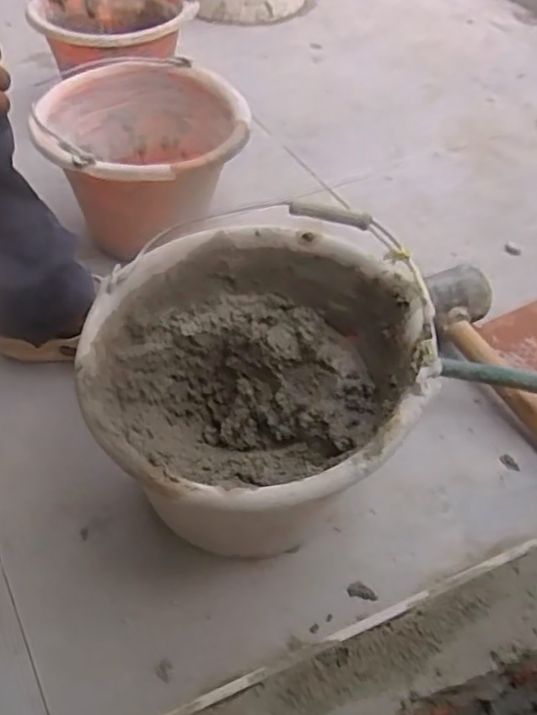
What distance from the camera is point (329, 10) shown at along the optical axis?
136.2cm

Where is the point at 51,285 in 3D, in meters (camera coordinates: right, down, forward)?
(-0.224, -0.072, 0.634)

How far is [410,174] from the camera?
1.010 metres

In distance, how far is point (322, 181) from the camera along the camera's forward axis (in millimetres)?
984

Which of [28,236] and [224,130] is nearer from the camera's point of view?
[28,236]

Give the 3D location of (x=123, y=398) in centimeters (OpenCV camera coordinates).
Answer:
(-12.5, 3.7, 52.3)

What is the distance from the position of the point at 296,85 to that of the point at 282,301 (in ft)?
2.307

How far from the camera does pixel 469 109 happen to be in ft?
3.843

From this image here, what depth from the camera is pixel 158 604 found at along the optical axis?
0.522 metres

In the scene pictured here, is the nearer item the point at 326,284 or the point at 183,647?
the point at 183,647

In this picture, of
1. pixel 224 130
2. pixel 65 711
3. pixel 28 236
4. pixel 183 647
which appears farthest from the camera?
pixel 224 130

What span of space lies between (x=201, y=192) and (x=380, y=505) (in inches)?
17.56

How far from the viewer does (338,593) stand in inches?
21.79

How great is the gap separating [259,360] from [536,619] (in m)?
0.302

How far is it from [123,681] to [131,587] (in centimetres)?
8.4

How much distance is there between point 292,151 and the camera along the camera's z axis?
1.028m

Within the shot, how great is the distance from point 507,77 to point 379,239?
81.3 cm

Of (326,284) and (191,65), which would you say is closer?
(326,284)

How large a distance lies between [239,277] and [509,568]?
0.336 m

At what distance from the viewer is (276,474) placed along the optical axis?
1.779 ft

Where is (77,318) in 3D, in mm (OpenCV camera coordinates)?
(-205, -39, 659)

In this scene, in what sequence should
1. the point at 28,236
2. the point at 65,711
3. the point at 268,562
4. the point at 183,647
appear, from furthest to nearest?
1. the point at 28,236
2. the point at 268,562
3. the point at 183,647
4. the point at 65,711

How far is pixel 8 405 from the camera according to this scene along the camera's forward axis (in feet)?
2.135
